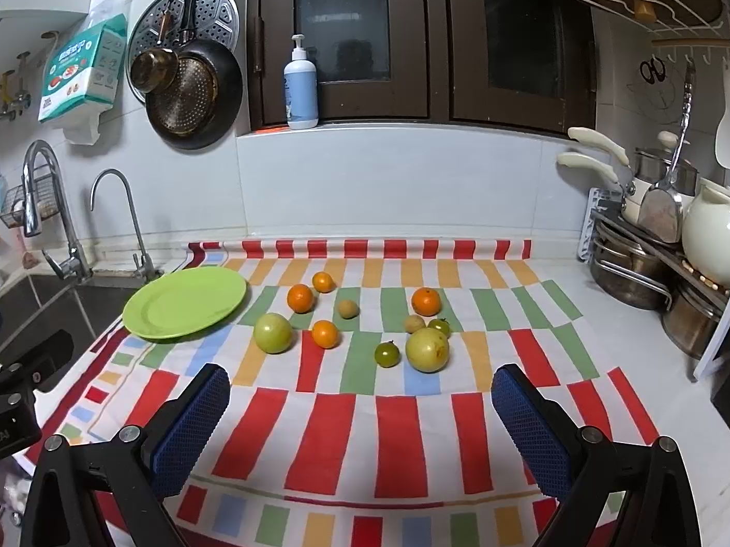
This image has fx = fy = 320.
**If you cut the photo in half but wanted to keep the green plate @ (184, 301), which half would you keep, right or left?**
left

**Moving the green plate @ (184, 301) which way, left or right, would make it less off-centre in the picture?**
right

